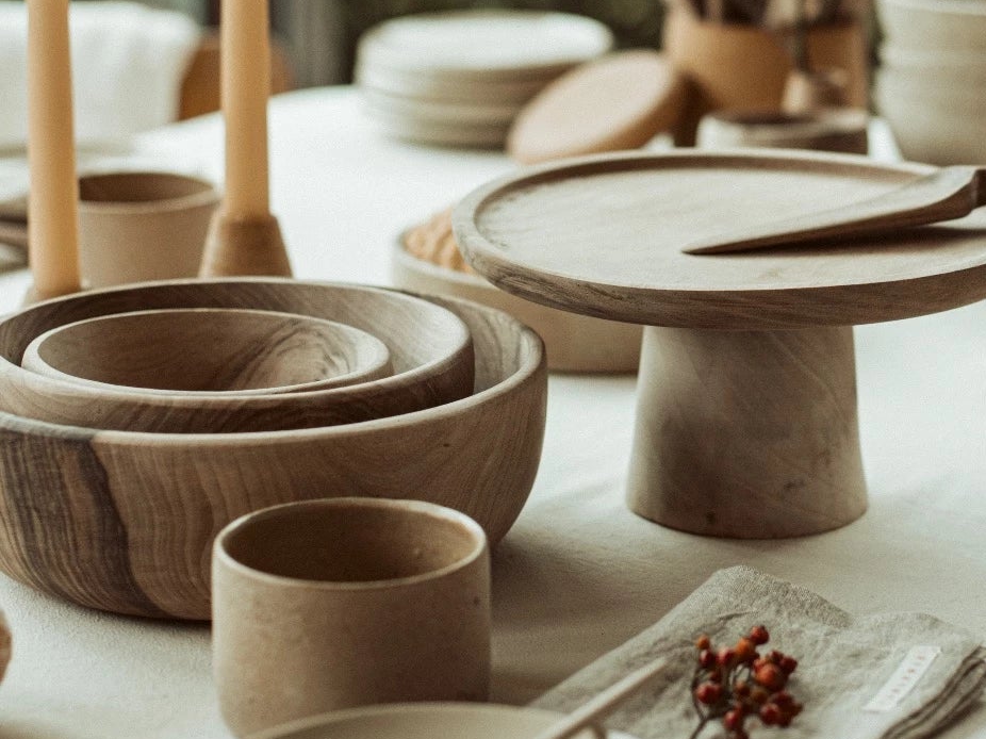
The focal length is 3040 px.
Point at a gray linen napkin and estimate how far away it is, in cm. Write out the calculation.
Location: (833, 690)
Edges: (539, 703), (980, 694)
Size in pixels = √((980 - 539)² + (703 - 694)²) = 441 px
Real size ≈ 16.3 cm
Depth = focal length × real size / size in pixels = 3040 × 16.3 / 441 = 112.4 cm
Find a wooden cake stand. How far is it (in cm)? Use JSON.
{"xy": [735, 314], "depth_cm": 119.5}
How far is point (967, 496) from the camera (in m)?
1.346
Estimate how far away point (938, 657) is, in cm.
114.3
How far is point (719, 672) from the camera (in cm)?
111.0
